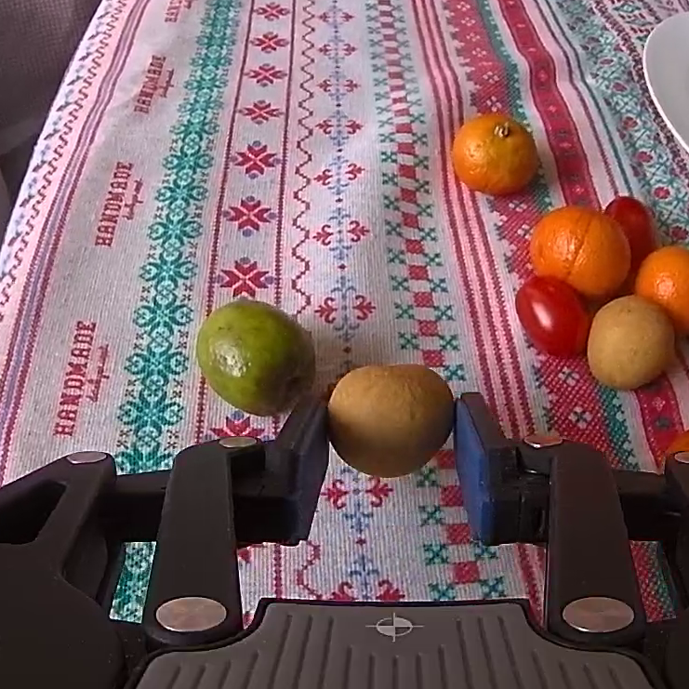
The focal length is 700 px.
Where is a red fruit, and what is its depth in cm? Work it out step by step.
Pixel: (552, 314)
Edges: (534, 277), (573, 356)
Apparent size = √((573 − 534)² + (356 − 277)²) = 88 px
Real size ≈ 2.7 cm
Depth = focal length × real size ÷ apparent size = 700 × 2.7 ÷ 88 = 21.5 cm
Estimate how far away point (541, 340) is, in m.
0.208
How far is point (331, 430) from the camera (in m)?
0.140
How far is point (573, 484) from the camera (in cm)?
8.8
